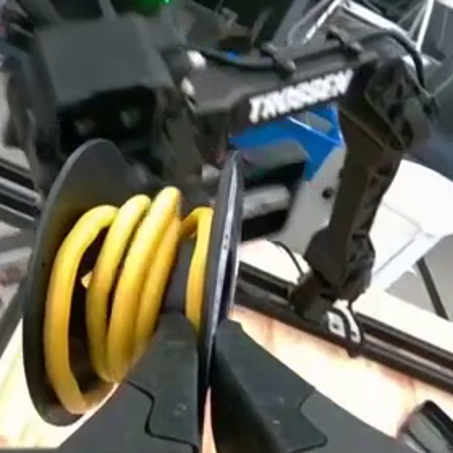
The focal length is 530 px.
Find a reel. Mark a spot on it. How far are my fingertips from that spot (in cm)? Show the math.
Where the fingertips would meet: pixel (204, 340), depth ≈ 10.9 cm
Reel: pixel (135, 249), depth ≈ 11.2 cm
Ahead = object depth - fingertip depth = 11.2 - 10.9 = 0.3 cm
Right of the fingertips ≈ -1.4 cm
Down from the fingertips ≈ -1.9 cm
Distance = √(ahead² + right² + down²) = √(0.3² + (-1.4)² + (-1.9)²) = 2.4 cm
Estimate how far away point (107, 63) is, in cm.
19.1
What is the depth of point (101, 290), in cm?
11.4
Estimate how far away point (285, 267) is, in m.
0.841
